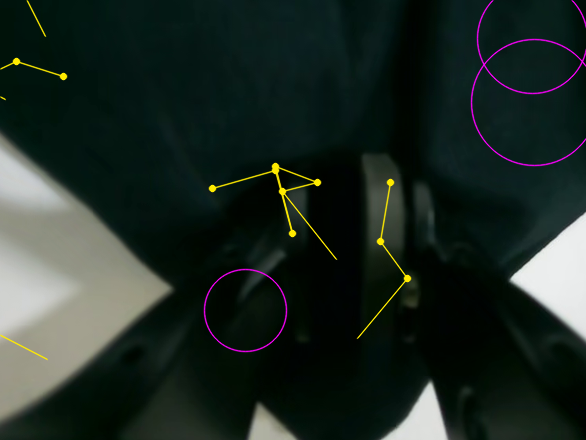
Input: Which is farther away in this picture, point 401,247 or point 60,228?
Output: Point 60,228.
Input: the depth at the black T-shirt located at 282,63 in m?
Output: Roughly 0.107 m.
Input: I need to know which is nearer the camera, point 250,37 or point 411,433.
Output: Point 250,37.
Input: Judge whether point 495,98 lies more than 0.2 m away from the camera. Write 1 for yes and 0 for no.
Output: 0
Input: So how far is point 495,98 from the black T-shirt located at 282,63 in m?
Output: Roughly 0.061 m.
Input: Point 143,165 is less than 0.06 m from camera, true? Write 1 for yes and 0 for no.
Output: 0
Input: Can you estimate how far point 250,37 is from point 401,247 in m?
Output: Roughly 0.062 m.
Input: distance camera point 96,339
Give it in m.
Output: Roughly 0.122 m.
